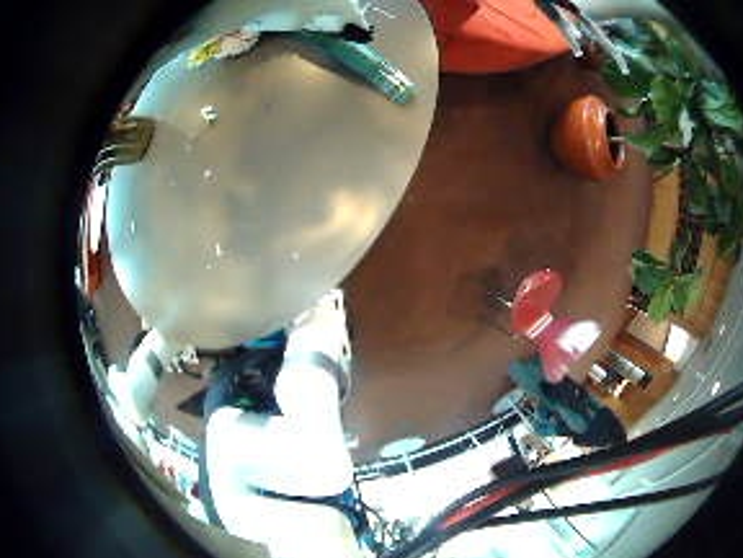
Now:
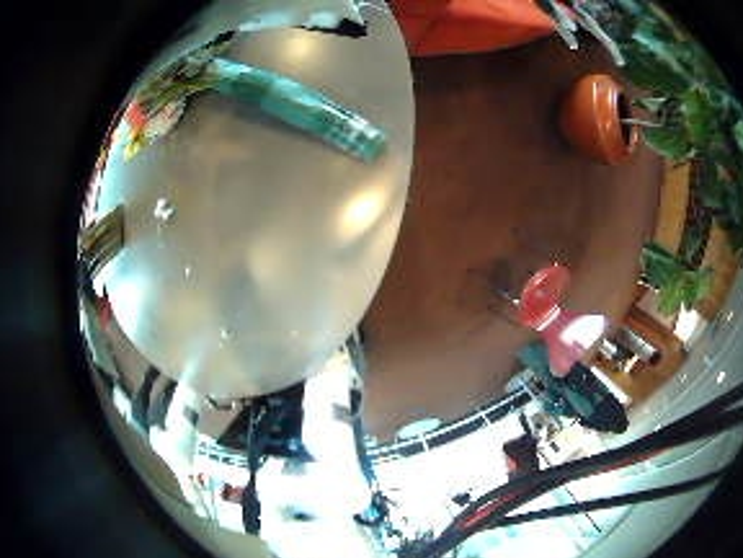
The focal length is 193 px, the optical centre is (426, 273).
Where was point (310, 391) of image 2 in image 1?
[293, 345]
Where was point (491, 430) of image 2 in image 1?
[479, 451]
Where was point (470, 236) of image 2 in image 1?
[466, 242]
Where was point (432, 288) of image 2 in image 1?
[425, 291]
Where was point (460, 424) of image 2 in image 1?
[447, 445]
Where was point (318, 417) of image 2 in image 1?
[299, 371]
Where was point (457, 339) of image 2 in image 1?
[448, 350]
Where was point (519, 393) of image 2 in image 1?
[509, 415]
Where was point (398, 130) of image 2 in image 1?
[427, 86]
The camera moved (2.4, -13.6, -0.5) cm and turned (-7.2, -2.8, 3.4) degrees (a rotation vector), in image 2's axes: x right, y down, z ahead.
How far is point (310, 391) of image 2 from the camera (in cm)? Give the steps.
In image 1: (293, 345)
Lens distortion: too large to triangulate
Depth ≈ 30.5 cm
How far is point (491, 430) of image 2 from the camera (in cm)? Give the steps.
In image 1: (479, 451)
Lens distortion: too large to triangulate
Depth ≈ 240.7 cm
